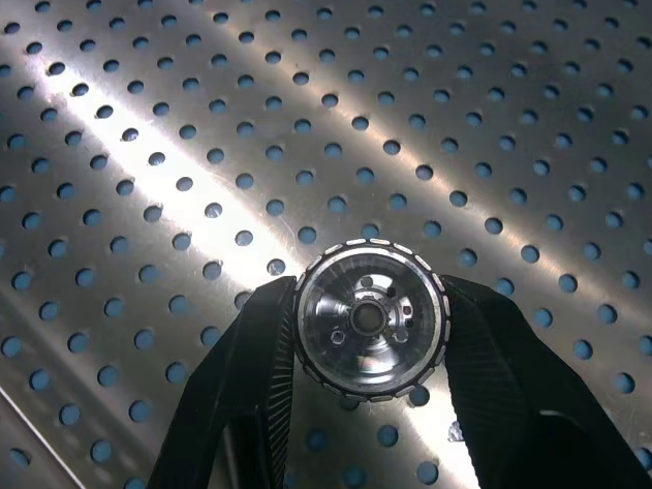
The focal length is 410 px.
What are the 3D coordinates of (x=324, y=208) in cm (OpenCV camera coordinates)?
(-0.1, -1.5, 16.5)

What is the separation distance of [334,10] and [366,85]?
45 millimetres

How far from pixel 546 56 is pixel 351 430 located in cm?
18.6

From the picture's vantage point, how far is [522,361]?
0.066m

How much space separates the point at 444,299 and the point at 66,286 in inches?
5.51

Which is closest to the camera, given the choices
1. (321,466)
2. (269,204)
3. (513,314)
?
(513,314)

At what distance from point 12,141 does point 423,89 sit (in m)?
0.182

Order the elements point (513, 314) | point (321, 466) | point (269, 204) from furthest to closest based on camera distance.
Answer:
point (269, 204), point (321, 466), point (513, 314)

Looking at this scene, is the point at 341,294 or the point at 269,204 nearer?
the point at 341,294

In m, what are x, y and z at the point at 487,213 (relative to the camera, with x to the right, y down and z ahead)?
(0.065, -0.013, 0.165)

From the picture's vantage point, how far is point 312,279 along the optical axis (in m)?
0.095

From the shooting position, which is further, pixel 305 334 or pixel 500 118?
pixel 500 118

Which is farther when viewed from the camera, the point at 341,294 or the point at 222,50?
the point at 222,50

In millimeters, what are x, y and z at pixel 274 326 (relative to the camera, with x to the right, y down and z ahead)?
(-10, 16, 79)

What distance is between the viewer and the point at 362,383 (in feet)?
0.294

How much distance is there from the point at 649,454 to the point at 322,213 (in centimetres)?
14.1

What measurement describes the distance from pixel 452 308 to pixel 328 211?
0.082 m

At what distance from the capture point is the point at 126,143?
17.2cm

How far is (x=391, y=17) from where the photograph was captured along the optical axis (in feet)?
0.636

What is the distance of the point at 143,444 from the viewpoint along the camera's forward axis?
0.455 ft

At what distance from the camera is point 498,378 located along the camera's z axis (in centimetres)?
6.8

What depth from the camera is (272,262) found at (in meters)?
0.158

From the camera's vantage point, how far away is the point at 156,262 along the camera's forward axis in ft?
0.510
